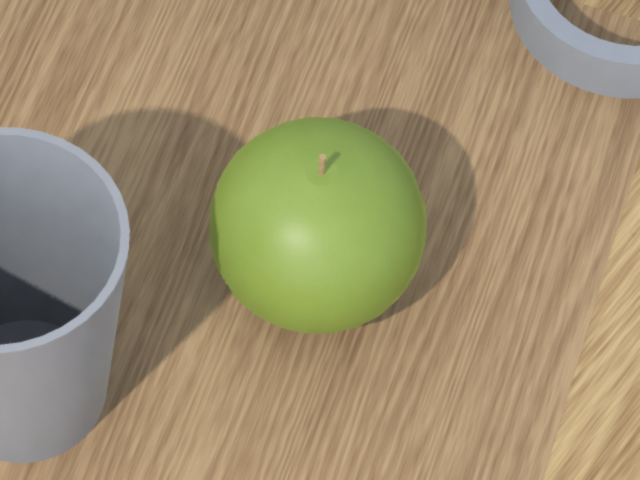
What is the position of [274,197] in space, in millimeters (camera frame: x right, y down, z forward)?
(-16, -15, 761)

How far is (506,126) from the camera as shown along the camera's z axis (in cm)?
86.5

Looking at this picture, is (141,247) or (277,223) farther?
(141,247)

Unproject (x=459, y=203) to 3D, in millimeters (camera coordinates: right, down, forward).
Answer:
(55, -14, 846)

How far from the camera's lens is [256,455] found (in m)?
0.787

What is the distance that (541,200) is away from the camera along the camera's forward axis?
0.848 m

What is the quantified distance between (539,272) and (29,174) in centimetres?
21.0

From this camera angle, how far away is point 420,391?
2.635ft

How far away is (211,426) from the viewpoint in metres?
0.793

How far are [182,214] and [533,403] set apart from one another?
0.155m

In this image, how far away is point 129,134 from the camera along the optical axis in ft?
2.808

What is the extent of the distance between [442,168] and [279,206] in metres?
0.115

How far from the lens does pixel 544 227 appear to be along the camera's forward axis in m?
0.842

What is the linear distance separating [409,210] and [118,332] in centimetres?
12.3

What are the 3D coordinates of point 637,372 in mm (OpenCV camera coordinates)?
(120, 50, 811)

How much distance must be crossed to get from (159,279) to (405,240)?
10.7 cm

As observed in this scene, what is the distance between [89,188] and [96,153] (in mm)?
127

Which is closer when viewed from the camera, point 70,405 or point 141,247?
point 70,405

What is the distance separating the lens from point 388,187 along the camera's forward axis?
0.768 metres

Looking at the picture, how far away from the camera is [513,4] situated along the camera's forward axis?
0.886 m
